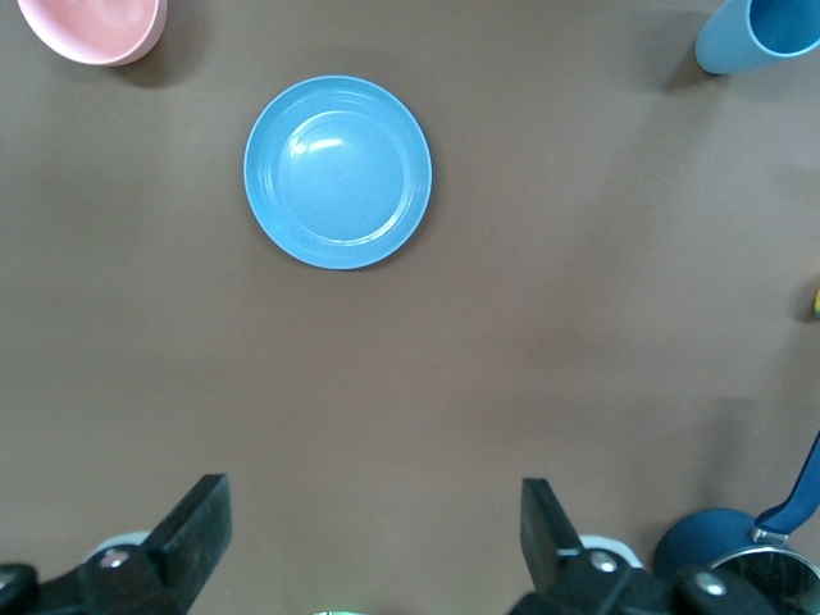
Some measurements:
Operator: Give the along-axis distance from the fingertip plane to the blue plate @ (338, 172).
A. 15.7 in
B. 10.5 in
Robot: A
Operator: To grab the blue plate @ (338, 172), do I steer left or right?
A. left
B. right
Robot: A
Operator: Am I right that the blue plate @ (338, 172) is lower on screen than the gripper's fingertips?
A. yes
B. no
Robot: B
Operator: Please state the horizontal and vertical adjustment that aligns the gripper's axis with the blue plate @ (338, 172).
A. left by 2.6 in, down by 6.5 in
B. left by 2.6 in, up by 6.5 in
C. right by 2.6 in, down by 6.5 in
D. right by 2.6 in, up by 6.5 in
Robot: B
